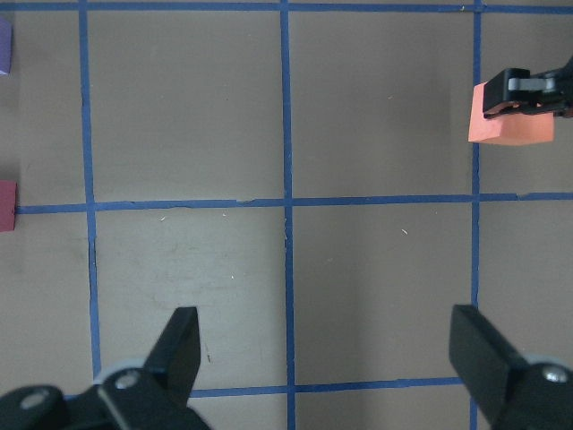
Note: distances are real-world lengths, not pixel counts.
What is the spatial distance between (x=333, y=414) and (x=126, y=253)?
0.33 meters

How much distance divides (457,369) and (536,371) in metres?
0.04

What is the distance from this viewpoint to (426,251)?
1.750 feet

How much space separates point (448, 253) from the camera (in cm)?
53.5

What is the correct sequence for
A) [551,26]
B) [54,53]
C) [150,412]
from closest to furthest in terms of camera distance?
1. [150,412]
2. [54,53]
3. [551,26]

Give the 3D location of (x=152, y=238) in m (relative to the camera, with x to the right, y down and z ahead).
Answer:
(-0.173, 0.031, 0.513)

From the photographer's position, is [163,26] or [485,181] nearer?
[163,26]

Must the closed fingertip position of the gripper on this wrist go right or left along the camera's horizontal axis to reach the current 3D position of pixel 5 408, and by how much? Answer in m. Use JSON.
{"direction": "left", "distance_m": 0.073}

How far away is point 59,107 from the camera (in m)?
0.50

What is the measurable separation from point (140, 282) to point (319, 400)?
0.889 feet

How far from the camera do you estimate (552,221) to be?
541mm

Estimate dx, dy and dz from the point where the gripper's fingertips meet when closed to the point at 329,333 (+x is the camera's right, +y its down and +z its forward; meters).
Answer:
(0.033, 0.114, 0.372)

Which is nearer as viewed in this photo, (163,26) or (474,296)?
(163,26)

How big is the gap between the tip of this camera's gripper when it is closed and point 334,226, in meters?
0.37

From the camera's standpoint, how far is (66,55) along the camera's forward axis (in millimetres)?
496

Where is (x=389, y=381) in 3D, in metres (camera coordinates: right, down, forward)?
(0.124, 0.216, 0.540)

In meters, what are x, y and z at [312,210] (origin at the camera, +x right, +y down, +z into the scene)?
(0.024, -0.003, 0.523)

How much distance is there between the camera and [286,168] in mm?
518

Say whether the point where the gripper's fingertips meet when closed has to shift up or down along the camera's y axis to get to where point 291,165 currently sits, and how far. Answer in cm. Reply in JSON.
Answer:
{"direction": "up", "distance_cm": 9.9}

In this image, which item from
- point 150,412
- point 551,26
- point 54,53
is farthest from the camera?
point 551,26

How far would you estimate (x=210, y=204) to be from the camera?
20.27 inches

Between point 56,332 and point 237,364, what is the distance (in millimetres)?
225

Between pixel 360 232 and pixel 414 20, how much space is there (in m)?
0.27

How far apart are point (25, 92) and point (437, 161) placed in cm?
50.7

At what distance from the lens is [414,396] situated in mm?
542

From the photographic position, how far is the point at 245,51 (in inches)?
20.01
